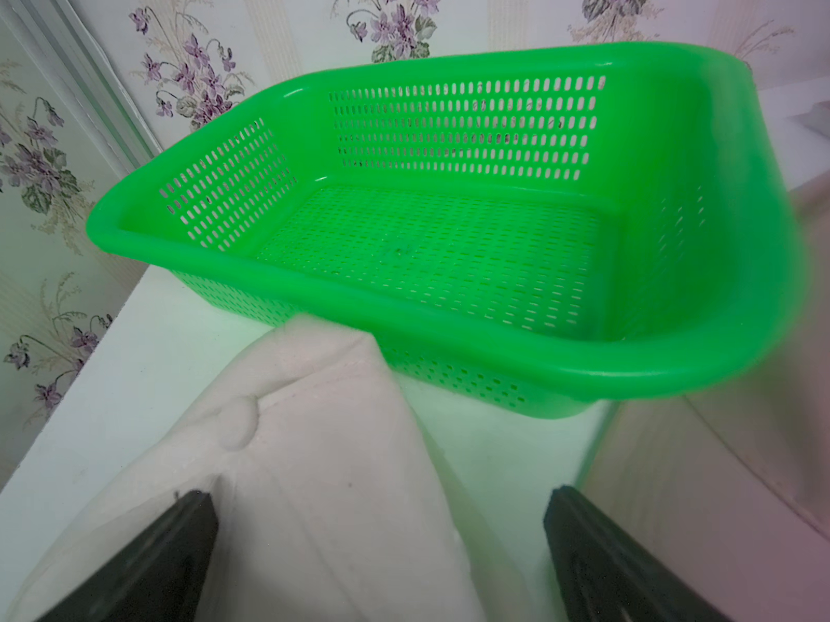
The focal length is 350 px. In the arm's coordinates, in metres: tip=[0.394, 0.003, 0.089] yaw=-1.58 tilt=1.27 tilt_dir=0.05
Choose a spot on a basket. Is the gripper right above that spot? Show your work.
Basket: at (530, 212)
Going straight down, the gripper lands at: (419, 572)
Error right in the image ≈ 0.113 m
Error up in the image ≈ 0.225 m
Image right, in the arm's axes = (cos(yaw), sin(yaw)) = (cos(-1.58), sin(-1.58)) = (-0.009, -1.000)
Image up, in the arm's axes = (-sin(yaw), cos(yaw)) = (1.000, -0.009)
Move = error right × image right + error up × image up = 0.113 × (-0.009, -1.000) + 0.225 × (1.000, -0.009) = (0.224, -0.115) m
Goal = tip + move = (0.394, 0.003) + (0.224, -0.115) = (0.618, -0.112) m
Distance to move = √(0.224² + (-0.115)²) = 0.252 m
Lined up (within 0.02 m)? 0.252 ≥ 0.02, so no
